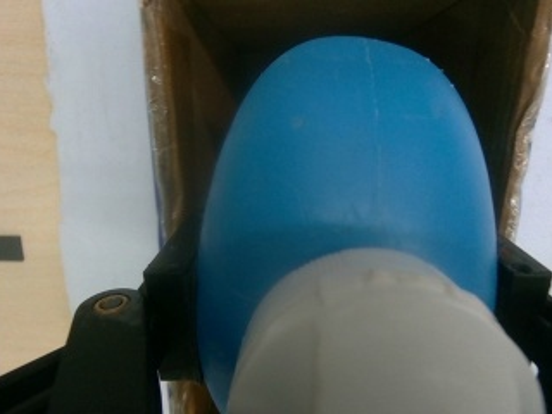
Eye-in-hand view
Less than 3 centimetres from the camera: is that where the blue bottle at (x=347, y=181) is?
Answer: no
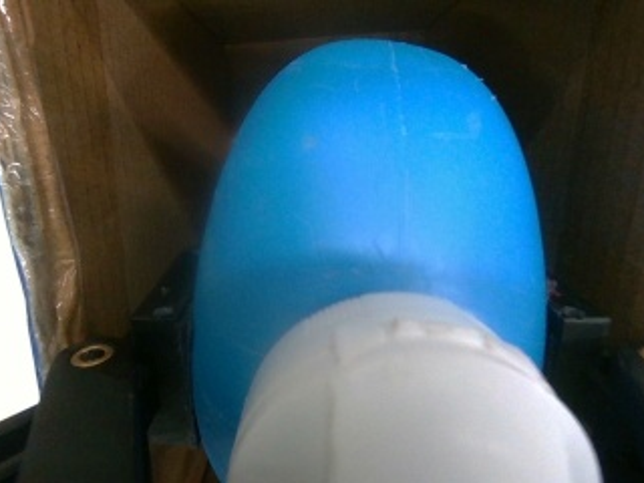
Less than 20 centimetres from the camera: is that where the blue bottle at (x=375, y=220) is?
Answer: yes
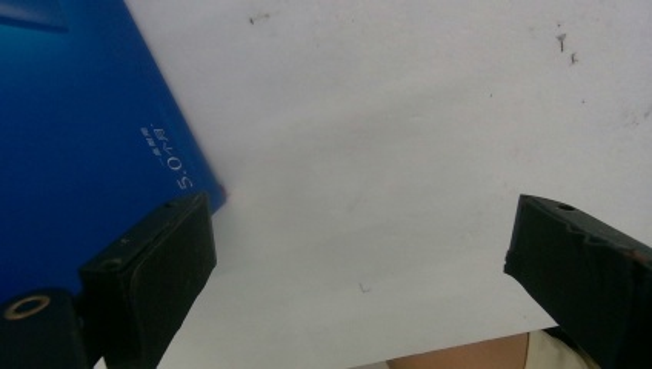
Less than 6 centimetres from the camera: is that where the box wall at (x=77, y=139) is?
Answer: no
